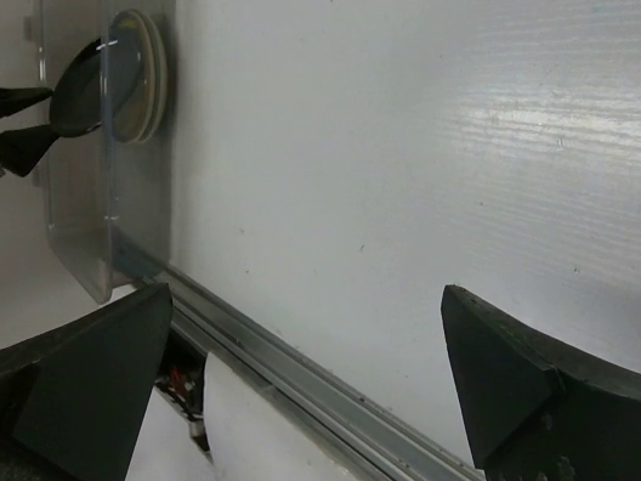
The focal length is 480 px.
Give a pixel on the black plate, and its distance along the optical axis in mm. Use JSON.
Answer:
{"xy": [79, 77], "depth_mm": 552}

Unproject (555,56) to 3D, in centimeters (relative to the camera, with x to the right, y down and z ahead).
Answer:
(11.3, -8.8, 22.5)

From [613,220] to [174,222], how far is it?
48.5 centimetres

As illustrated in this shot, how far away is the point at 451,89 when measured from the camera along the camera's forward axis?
270 mm

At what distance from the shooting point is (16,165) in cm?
52.8

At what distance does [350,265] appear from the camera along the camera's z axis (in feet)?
1.151

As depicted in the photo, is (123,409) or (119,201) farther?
(119,201)

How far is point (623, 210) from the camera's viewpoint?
20.9cm

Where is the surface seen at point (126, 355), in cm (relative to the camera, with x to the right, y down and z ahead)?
(-4.7, 2.8, 11.7)

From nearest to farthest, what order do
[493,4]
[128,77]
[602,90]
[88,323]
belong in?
[88,323] → [602,90] → [493,4] → [128,77]

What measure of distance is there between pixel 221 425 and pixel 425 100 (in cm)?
41.2

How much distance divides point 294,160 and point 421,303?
0.524ft

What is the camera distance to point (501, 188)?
253mm

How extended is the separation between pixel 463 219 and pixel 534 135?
60mm

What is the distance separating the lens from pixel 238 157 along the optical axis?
17.89 inches

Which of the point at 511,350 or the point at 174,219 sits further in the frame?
the point at 174,219

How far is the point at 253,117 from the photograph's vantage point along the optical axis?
0.429 m

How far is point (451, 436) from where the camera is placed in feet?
0.974
